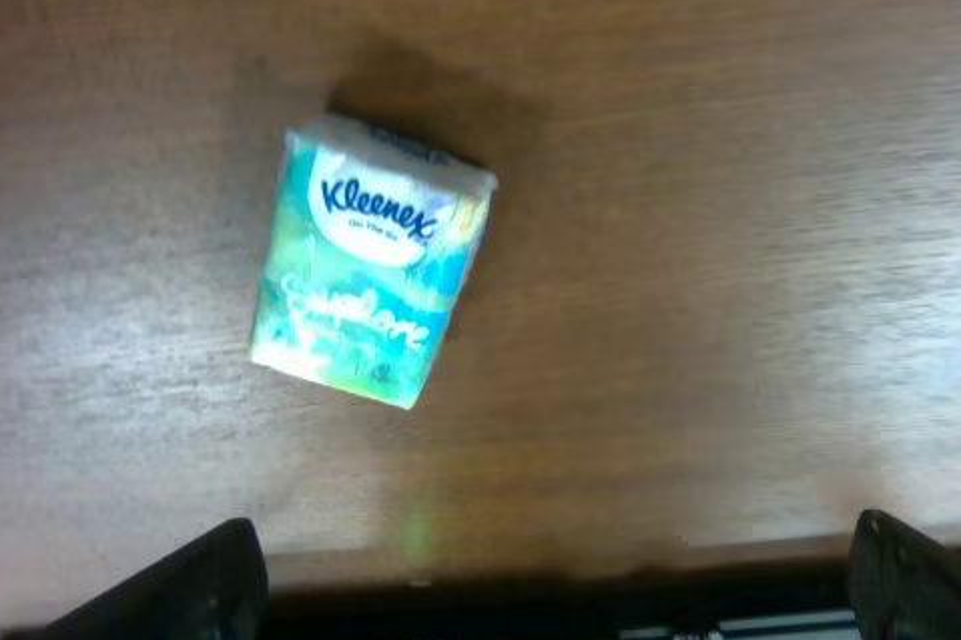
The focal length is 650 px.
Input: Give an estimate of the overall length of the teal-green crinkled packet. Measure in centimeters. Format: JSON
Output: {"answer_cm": 7}
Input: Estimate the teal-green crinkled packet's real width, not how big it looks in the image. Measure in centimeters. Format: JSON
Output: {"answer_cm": 5}
